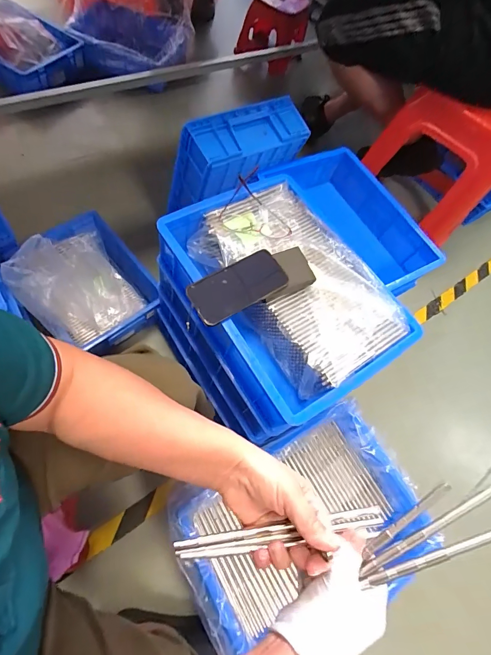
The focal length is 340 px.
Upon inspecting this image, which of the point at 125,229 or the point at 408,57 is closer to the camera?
the point at 408,57

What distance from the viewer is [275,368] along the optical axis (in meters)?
0.623

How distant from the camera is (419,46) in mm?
802

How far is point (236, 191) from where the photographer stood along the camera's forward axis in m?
0.643

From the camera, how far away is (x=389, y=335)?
0.595m

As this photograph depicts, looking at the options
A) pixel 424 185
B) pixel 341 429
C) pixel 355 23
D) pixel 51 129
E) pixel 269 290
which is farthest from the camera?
pixel 424 185

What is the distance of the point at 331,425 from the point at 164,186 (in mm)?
854

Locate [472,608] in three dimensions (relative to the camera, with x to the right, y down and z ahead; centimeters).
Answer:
(49.4, 61.8, 82.3)

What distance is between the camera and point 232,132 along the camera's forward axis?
0.721 metres

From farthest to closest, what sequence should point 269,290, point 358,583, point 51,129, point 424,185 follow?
point 424,185, point 51,129, point 269,290, point 358,583

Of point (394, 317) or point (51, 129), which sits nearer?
point (394, 317)

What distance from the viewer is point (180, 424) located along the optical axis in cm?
34.9

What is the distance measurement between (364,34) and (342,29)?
0.053 meters

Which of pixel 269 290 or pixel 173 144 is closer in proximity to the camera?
pixel 269 290

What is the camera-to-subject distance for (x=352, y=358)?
56.2cm

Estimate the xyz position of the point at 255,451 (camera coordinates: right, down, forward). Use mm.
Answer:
(9, 125, 354)

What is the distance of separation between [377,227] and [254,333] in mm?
517

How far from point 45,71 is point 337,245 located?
1.195 metres

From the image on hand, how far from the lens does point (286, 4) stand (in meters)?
1.515

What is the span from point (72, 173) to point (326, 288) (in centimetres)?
95.3

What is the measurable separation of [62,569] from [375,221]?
974 millimetres

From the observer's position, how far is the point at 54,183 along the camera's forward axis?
1063 mm

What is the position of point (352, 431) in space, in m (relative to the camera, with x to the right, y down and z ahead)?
(0.214, 0.212, 0.727)
